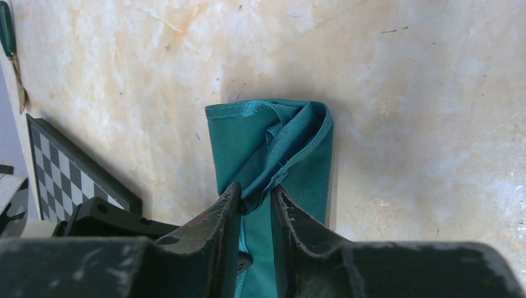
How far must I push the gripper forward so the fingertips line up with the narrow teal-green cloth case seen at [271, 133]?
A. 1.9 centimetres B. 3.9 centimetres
B

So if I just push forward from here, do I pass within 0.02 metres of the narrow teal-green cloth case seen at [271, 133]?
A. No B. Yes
B

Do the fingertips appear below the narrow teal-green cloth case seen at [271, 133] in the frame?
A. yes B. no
A

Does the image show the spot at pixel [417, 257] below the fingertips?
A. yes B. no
A

